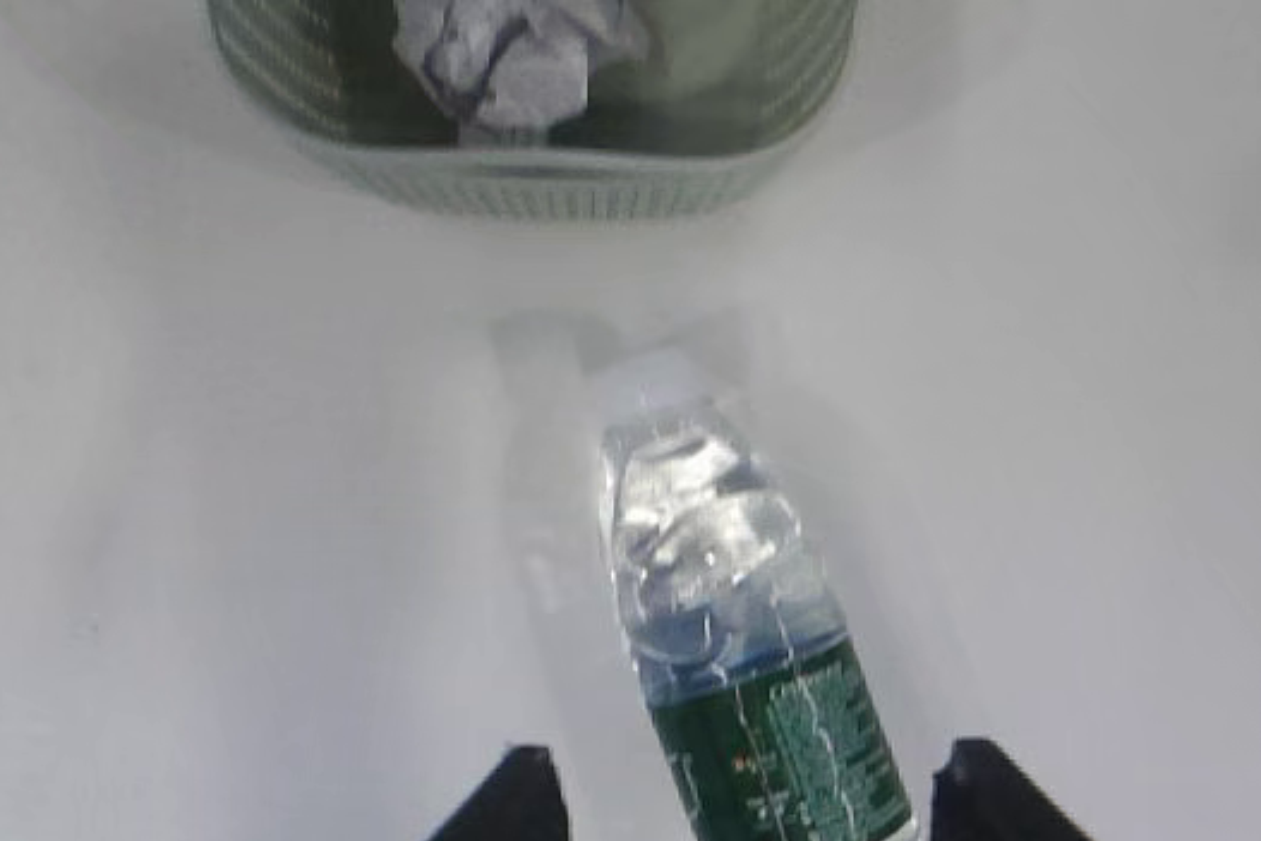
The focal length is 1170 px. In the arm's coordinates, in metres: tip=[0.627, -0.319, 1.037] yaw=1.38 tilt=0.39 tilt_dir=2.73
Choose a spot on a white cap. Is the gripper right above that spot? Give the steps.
White cap: at (658, 382)
Going straight down, the gripper lands at: (665, 589)
Offset right in the picture ≈ -0.001 m
Offset up in the picture ≈ 0.057 m
Picture right, in the arm's axes = (cos(yaw), sin(yaw)) = (cos(1.38), sin(1.38)) = (0.190, 0.982)
Picture up, in the arm's axes = (-sin(yaw), cos(yaw)) = (-0.982, 0.190)
Move = offset right × picture right + offset up × picture up = -0.001 × (0.190, 0.982) + 0.057 × (-0.982, 0.190) = (-0.056, 0.010) m
Target = tip + move = (0.627, -0.319) + (-0.056, 0.010) = (0.571, -0.309) m
Distance to move = √((-0.056)² + 0.010²) = 0.057 m
Lined up (within 0.02 m)? 0.057 ≥ 0.02, so no
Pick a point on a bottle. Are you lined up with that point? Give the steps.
Bottle: at (794, 801)
Going straight down, the gripper lands at: (665, 589)
Offset right in the picture ≈ 0.033 m
Offset up in the picture ≈ -0.055 m
Picture right, in the arm's axes = (cos(yaw), sin(yaw)) = (cos(1.38), sin(1.38)) = (0.190, 0.982)
Picture up, in the arm's axes = (-sin(yaw), cos(yaw)) = (-0.982, 0.190)
Move = offset right × picture right + offset up × picture up = 0.033 × (0.190, 0.982) + (-0.055) × (-0.982, 0.190) = (0.060, 0.022) m
Target = tip + move = (0.627, -0.319) + (0.060, 0.022) = (0.687, -0.297) m
Distance to move = √(0.060² + 0.022²) = 0.064 m
Lined up (within 0.02 m)? 0.064 ≥ 0.02, so no
